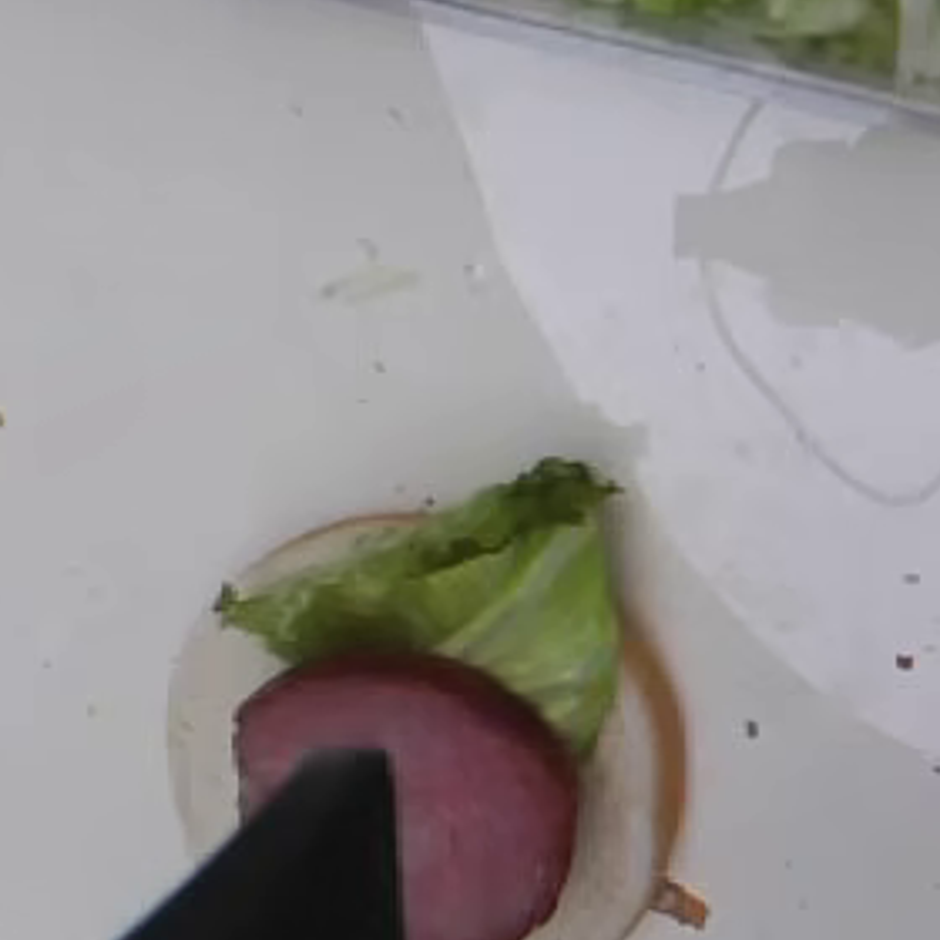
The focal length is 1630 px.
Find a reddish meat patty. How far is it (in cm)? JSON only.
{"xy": [488, 800], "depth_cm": 26.7}
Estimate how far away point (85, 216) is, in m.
0.29
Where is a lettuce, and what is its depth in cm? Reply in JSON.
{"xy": [495, 582], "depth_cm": 26.0}
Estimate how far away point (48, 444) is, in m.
0.30
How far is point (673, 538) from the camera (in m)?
0.28
